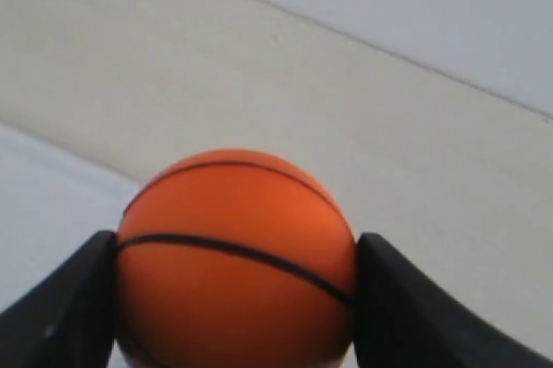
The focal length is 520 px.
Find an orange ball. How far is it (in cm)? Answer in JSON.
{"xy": [236, 270], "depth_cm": 9.6}
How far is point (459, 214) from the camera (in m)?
0.338
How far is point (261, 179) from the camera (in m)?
0.108
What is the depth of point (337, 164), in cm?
34.9
